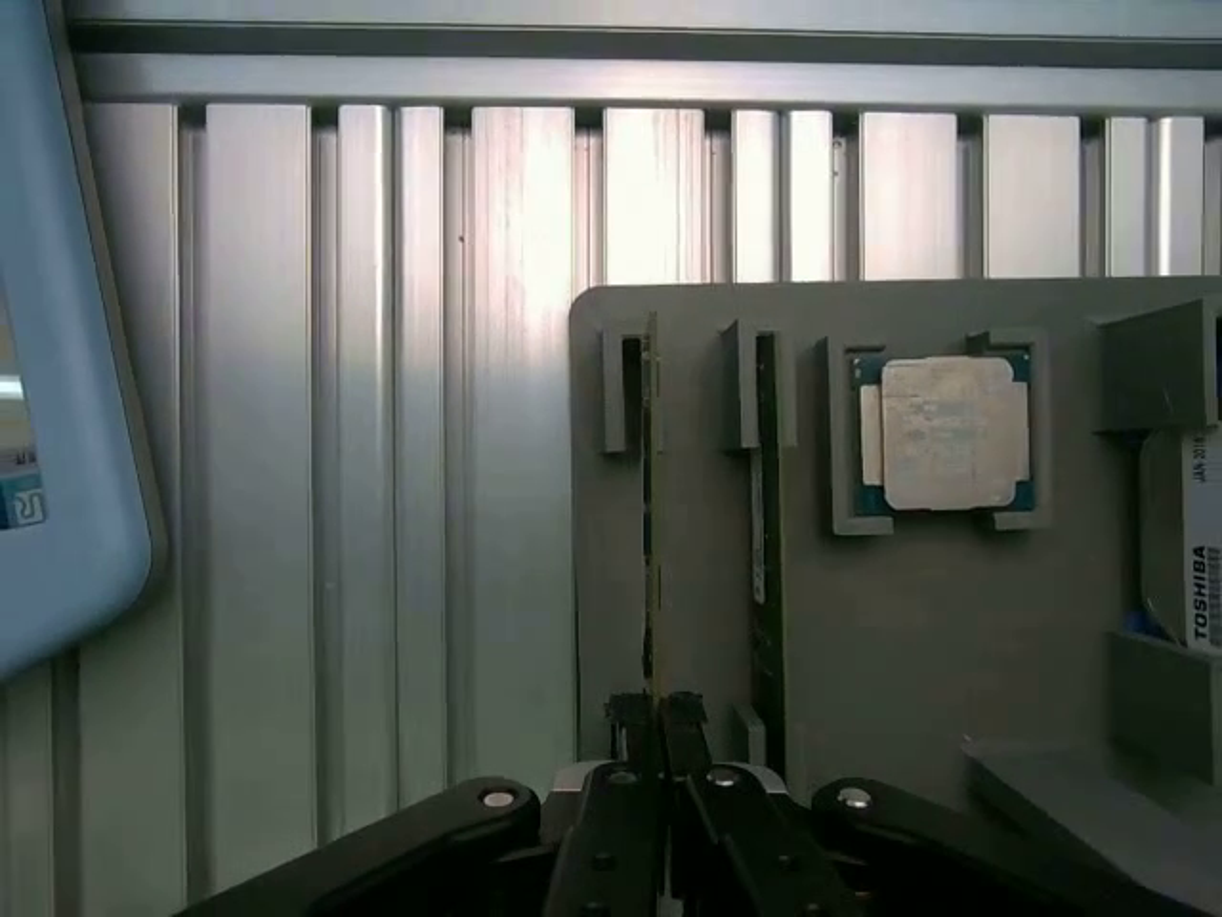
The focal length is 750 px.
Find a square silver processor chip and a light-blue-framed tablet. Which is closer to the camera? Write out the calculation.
Square silver processor chip: at (944, 444), depth: about 20.8 cm
Light-blue-framed tablet: at (83, 533), depth: about 18.7 cm
Depths: 18.7 < 20.8
Closer to the camera: light-blue-framed tablet
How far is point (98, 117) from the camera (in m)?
0.222
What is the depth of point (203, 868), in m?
0.225
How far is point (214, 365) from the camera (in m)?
0.225
